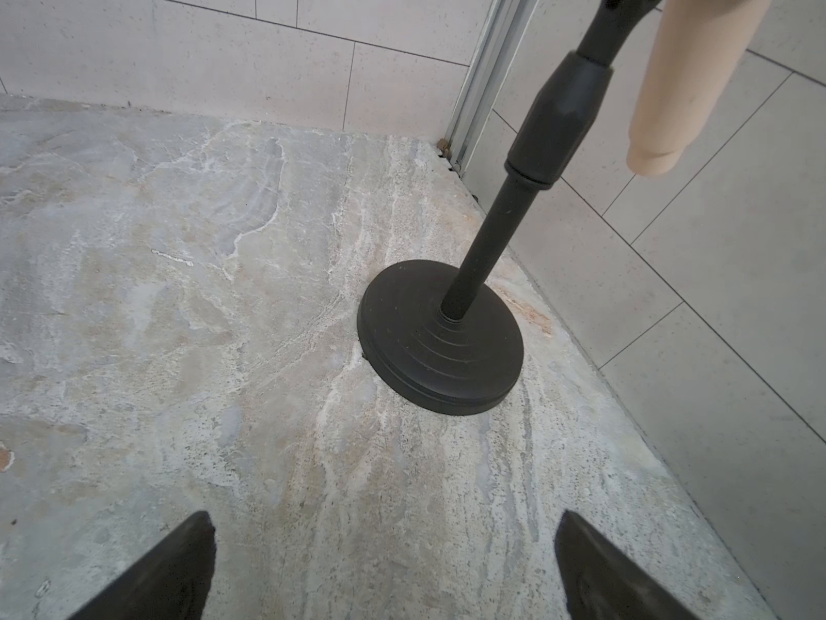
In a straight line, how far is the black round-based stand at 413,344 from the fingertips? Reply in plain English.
Distance is 0.132 metres.
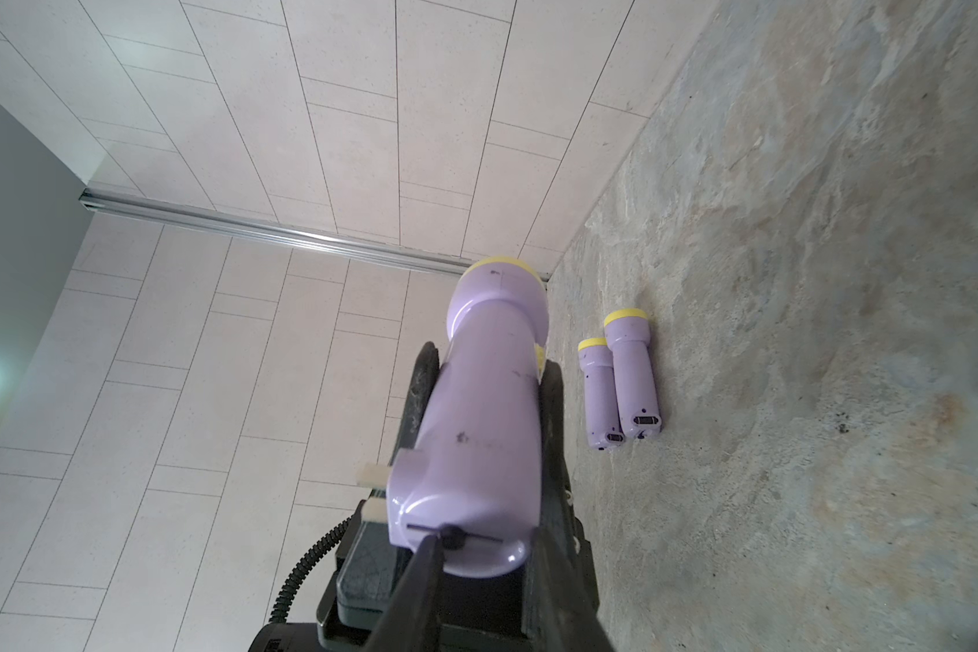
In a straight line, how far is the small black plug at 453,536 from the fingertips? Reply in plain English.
Distance is 0.008 metres.
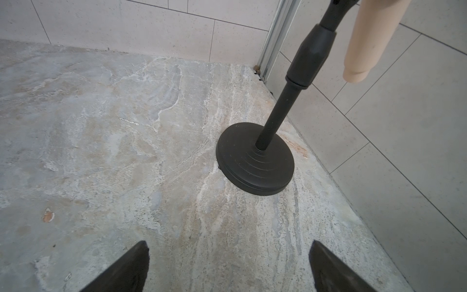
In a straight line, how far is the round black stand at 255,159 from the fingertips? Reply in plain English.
Distance is 0.145 metres.
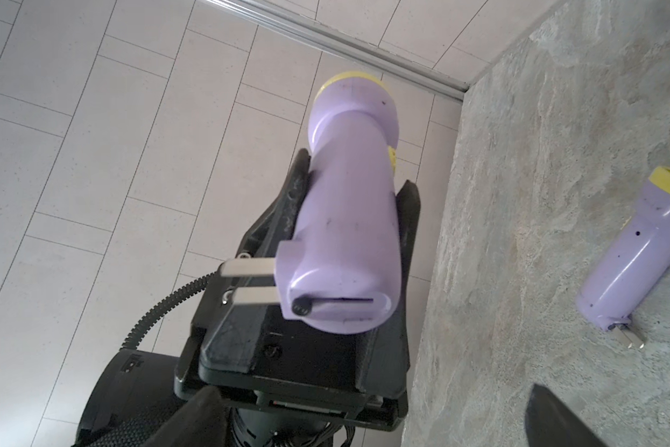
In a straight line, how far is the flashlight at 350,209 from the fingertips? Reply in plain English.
Distance is 0.060 metres.
